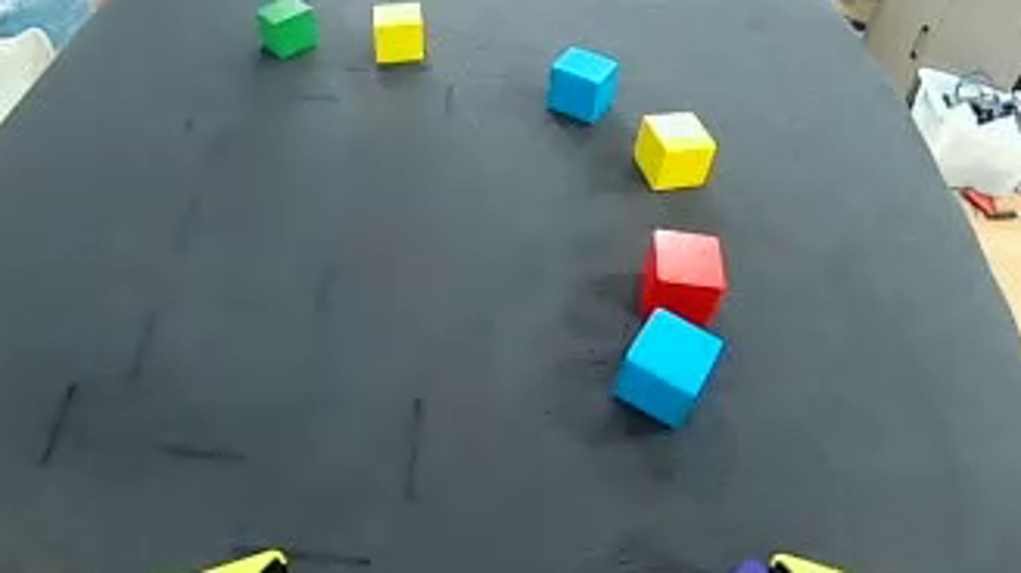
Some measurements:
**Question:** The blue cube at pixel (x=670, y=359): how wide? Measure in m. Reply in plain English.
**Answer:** The true width of the blue cube at pixel (x=670, y=359) is 0.031 metres.

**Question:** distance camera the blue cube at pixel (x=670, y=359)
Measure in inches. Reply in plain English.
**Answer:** The camera sees the blue cube at pixel (x=670, y=359) at a depth of 9.6 inches.

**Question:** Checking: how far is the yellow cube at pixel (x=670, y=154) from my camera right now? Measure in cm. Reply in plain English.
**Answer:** The yellow cube at pixel (x=670, y=154) appears at a camera distance of 32.0 centimetres.

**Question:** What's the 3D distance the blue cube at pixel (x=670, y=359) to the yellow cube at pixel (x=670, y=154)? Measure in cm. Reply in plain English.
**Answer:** Measured point to point, the blue cube at pixel (x=670, y=359) and the yellow cube at pixel (x=670, y=154) are 12.8 centimetres apart.

